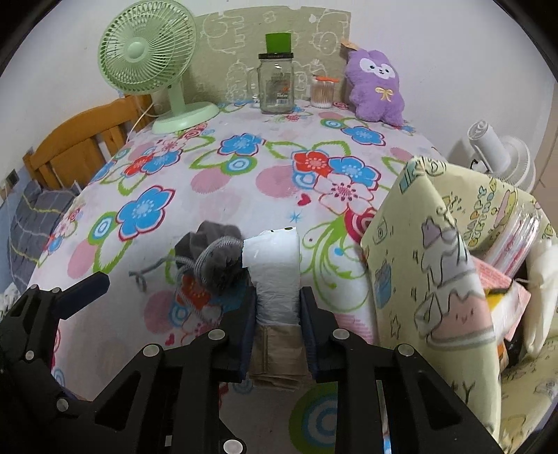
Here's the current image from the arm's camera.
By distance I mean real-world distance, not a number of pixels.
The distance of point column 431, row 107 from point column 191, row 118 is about 68 cm.
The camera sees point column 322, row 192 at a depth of 23 cm.
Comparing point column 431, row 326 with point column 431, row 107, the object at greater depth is point column 431, row 107.
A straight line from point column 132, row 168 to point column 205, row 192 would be 20 cm long.
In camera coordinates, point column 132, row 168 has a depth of 30 cm.
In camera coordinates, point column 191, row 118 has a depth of 39 cm.
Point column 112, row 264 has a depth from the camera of 18 cm.
